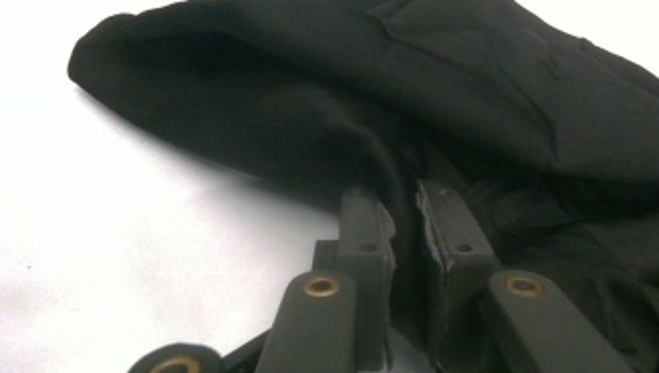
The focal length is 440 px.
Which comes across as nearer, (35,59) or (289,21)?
(289,21)

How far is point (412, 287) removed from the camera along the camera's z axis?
9.7 cm

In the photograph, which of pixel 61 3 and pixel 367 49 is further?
pixel 61 3

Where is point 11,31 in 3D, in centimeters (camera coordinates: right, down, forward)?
(-9.4, -4.6, 13.6)

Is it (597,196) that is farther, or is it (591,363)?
(597,196)

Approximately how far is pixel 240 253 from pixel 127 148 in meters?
0.044

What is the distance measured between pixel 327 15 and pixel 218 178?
5.3 centimetres

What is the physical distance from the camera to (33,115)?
4.96 inches

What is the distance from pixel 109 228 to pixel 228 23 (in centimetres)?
6.1

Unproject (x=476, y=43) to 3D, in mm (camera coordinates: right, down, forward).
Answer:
(46, -45, 135)

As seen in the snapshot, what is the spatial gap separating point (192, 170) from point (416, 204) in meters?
0.059

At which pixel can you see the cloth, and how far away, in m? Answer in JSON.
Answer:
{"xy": [490, 79], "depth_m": 0.131}

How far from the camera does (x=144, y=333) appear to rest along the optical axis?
4.29 inches

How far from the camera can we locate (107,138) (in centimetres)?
12.8

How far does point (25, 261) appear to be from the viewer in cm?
11.0

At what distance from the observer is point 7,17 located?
0.137 meters

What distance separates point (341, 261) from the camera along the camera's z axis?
0.259 feet

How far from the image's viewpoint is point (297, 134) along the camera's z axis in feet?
0.362
